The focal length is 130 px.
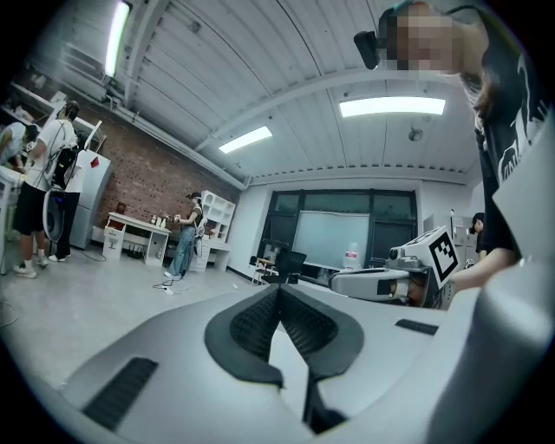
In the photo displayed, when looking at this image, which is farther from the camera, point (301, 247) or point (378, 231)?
point (301, 247)

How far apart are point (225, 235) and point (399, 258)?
395.5 cm

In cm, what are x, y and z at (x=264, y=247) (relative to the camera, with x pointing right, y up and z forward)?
(-41.1, -74.2, 363.9)

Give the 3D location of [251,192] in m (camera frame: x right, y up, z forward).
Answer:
(-0.865, 0.918, 4.013)

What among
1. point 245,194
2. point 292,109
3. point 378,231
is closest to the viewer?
point 292,109

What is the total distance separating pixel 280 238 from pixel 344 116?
2912 millimetres

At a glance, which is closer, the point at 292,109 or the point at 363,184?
the point at 292,109

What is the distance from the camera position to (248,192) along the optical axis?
13.366 feet

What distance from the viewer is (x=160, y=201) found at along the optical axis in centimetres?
233.6

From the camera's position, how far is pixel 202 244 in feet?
8.808

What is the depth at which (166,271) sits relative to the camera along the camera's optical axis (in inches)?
74.93

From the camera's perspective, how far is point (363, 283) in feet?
0.412

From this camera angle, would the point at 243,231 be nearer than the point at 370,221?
No

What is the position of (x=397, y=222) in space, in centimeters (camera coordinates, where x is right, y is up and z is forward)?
(241.9, -2.3, 213.8)

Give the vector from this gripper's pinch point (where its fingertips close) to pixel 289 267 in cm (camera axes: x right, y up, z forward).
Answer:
(18.6, -79.8, 222.2)

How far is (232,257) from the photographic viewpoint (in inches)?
140.13

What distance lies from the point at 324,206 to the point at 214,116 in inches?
118.73

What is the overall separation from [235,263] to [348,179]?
137.96 inches

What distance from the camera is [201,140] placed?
8.393 ft

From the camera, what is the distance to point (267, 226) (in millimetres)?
3711

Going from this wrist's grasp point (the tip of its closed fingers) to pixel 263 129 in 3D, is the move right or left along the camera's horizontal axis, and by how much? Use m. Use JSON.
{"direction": "left", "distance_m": 0.235}

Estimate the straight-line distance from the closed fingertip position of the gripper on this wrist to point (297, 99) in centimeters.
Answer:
217.1

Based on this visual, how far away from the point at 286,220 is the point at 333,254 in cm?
147.7

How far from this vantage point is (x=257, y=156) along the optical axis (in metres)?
2.923

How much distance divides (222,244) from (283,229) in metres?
1.643

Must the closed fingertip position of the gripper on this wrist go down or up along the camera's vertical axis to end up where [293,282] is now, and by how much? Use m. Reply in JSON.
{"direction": "down", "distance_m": 1.003}

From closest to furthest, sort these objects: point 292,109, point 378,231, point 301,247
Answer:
point 292,109
point 378,231
point 301,247
